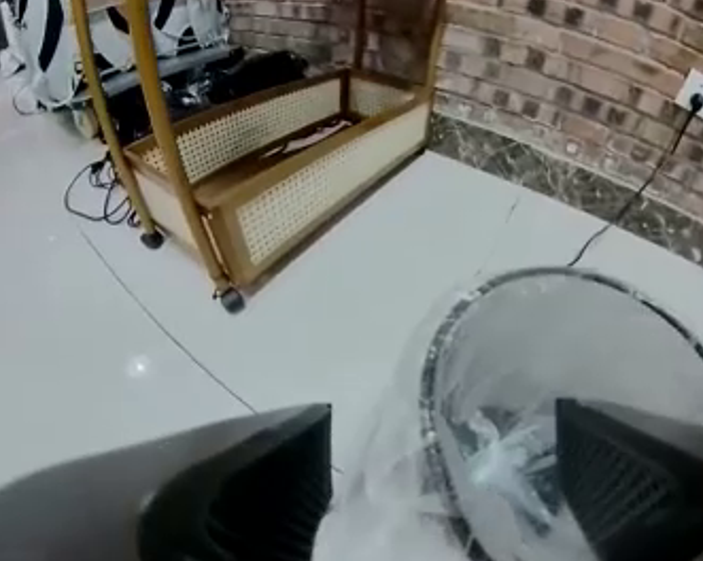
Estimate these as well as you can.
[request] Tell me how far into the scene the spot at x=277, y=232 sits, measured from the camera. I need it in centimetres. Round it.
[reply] Depth: 50 cm.
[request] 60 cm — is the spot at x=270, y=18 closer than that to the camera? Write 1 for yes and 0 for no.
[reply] 0
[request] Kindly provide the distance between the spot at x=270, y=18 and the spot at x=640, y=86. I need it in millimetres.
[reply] Straight line: 1122 mm.
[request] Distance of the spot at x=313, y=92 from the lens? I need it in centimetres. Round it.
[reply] Roughly 77 cm.
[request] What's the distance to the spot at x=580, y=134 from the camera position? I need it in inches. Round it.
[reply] It's about 23 in away.
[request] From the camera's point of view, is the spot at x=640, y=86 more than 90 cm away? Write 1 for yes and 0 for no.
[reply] 0
